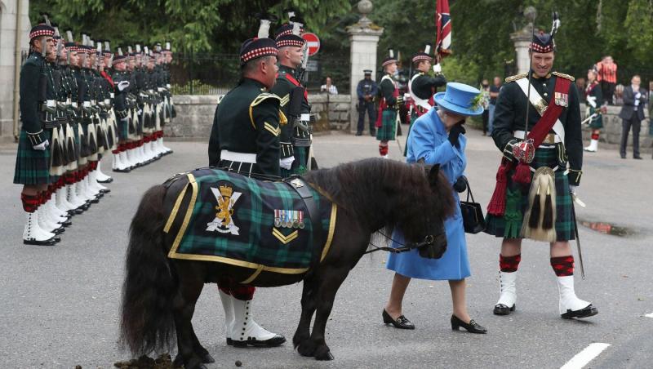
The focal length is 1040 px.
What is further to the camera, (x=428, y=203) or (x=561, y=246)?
(x=561, y=246)

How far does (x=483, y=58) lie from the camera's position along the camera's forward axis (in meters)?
34.5

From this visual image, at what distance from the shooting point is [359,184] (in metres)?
5.97

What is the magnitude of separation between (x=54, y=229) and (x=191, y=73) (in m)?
14.4

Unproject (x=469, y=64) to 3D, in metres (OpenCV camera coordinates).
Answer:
(5.10, -4.25, 37.16)

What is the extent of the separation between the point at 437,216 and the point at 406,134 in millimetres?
22061

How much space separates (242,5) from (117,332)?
20.9 metres

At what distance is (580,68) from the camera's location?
31797 mm

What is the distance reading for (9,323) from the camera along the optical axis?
680cm

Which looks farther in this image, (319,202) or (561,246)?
(561,246)

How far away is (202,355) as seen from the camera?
19.1 ft

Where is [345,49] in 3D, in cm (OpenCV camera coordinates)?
(73, -512, 3959)

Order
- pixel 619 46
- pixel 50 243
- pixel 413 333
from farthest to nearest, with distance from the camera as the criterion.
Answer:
1. pixel 619 46
2. pixel 50 243
3. pixel 413 333

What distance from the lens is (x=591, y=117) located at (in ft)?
78.0

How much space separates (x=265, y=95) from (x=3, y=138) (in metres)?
15.4

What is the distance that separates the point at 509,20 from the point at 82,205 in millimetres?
23027

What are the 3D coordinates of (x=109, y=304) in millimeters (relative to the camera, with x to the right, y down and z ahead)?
(-1544, 858, 7441)

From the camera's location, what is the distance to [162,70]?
19.0 m

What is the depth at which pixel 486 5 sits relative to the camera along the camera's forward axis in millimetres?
32906

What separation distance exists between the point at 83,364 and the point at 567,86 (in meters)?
3.89

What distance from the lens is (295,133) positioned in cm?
995

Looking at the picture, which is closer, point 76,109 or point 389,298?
point 389,298

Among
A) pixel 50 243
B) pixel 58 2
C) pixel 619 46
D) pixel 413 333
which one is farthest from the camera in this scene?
pixel 619 46
